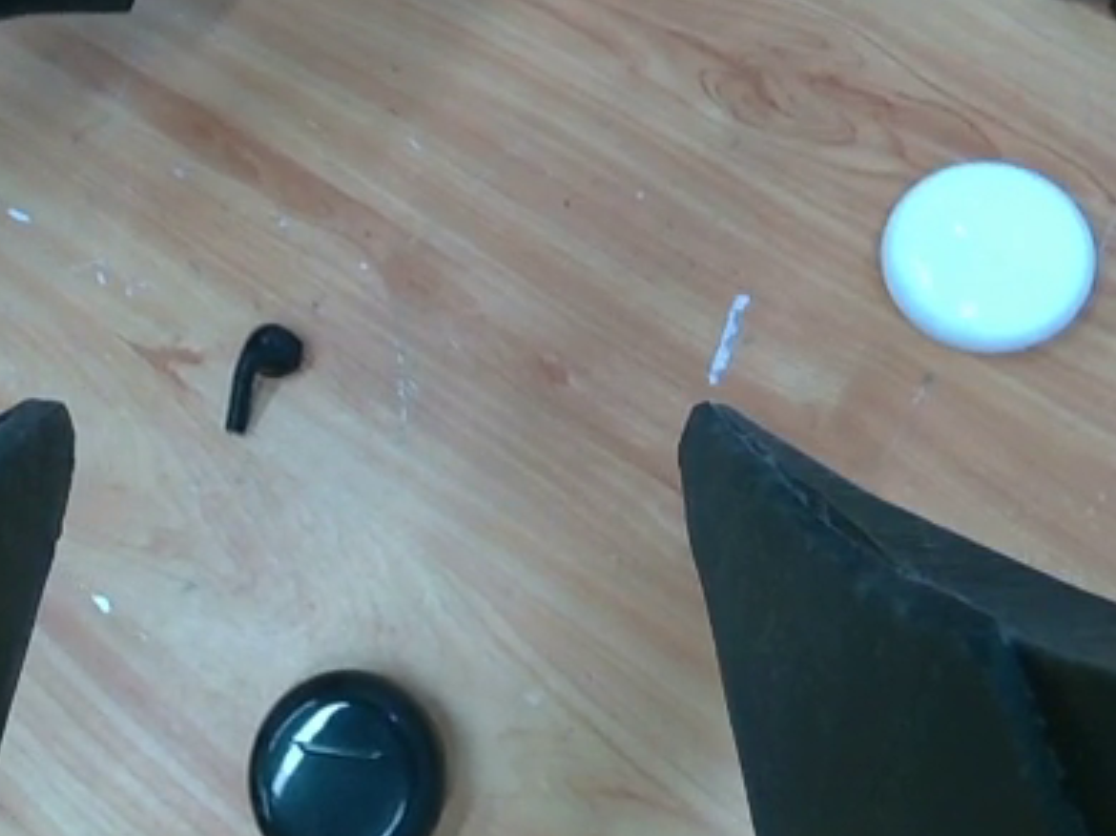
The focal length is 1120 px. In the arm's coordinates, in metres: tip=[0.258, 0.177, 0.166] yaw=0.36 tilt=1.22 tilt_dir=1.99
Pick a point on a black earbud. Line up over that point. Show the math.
Black earbud: at (273, 350)
Spot straight below the gripper: (498, 560)
Error right in the picture ≈ -0.062 m
Error up in the picture ≈ 0.057 m
Picture right, in the arm's axes = (cos(yaw), sin(yaw)) = (cos(0.36), sin(0.36)) = (0.936, 0.352)
Picture up, in the arm's axes = (-sin(yaw), cos(yaw)) = (-0.352, 0.936)
Move = error right × picture right + error up × picture up = -0.062 × (0.936, 0.352) + 0.057 × (-0.352, 0.936) = (-0.078, 0.032) m
New position = tip + move = (0.258, 0.177) + (-0.078, 0.032) = (0.180, 0.209) m
Length of the move = √((-0.078)² + 0.032²) = 0.084 m
Lined up already (within 0.02 m)? 0.084 ≥ 0.02, so no
